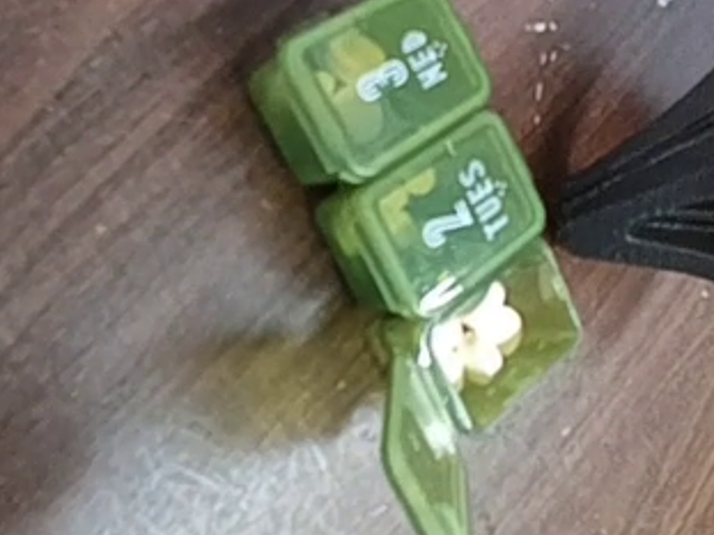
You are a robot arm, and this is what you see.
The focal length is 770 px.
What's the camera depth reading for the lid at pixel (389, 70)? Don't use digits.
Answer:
fourteen centimetres
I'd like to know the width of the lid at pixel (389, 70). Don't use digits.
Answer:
three centimetres
